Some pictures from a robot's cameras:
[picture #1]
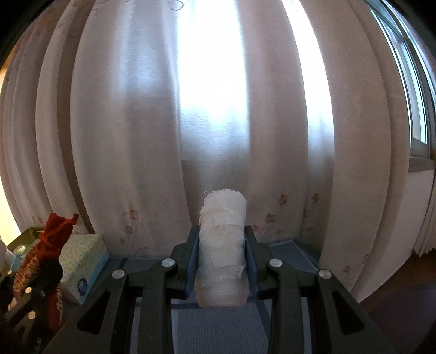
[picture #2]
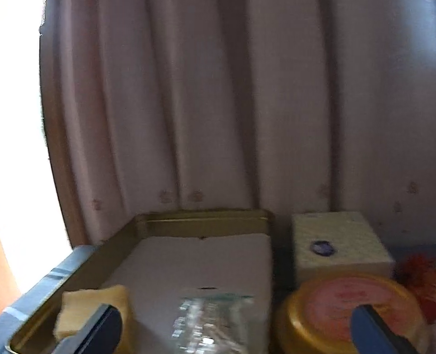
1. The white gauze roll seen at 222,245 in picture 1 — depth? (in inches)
The z-distance from the camera to the white gauze roll seen at 222,245 in picture 1 is 3.8 inches.
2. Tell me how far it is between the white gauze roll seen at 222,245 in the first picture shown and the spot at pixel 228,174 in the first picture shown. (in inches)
The spot at pixel 228,174 in the first picture shown lies at a distance from the white gauze roll seen at 222,245 in the first picture shown of about 6.5 inches.
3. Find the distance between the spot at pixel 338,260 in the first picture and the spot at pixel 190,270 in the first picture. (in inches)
A string stretched from the spot at pixel 338,260 in the first picture to the spot at pixel 190,270 in the first picture would measure 8.3 inches.
